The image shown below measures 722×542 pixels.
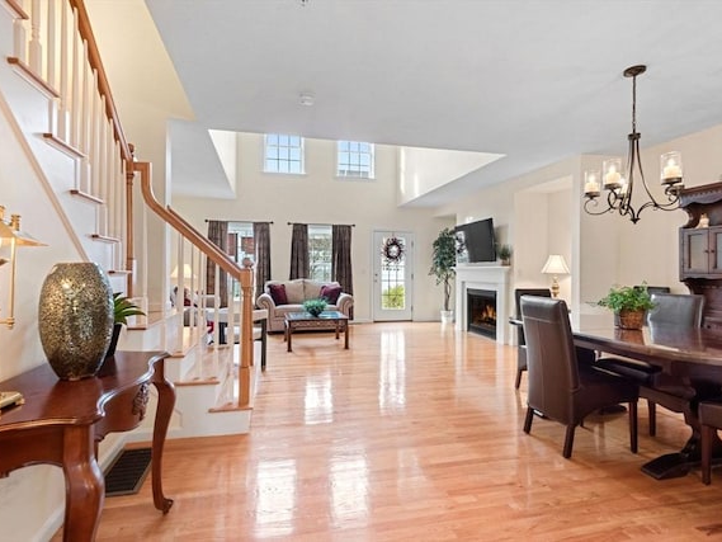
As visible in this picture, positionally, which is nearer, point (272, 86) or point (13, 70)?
point (13, 70)

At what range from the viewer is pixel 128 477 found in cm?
220

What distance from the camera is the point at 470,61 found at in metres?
2.71

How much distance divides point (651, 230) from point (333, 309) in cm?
482

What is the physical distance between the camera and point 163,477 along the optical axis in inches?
87.7

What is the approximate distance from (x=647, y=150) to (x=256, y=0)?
469cm

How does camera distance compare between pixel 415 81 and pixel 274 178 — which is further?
pixel 274 178

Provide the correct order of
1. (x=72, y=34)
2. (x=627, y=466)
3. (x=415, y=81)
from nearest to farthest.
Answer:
(x=72, y=34) < (x=627, y=466) < (x=415, y=81)

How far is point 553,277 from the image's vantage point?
5.96 m

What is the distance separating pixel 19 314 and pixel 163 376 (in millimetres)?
604

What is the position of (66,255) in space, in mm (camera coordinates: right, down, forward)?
(-1361, -71, 1830)

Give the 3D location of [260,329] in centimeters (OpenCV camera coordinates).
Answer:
(-123, 71, 488)

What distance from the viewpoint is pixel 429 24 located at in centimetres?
230

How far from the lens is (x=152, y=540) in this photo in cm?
170

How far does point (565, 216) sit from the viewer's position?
6.02 m

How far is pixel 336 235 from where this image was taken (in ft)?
27.9

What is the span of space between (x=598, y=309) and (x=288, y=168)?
628 cm

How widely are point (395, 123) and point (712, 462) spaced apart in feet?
11.3

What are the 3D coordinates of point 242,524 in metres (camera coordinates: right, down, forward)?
(-0.54, 1.16, 1.82)

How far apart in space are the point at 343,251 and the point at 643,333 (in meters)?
6.35

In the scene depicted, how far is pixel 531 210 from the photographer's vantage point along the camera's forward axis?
19.9ft

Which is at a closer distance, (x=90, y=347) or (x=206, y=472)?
(x=90, y=347)

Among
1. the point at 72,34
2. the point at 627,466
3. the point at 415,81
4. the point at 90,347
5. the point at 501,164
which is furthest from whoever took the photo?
the point at 501,164
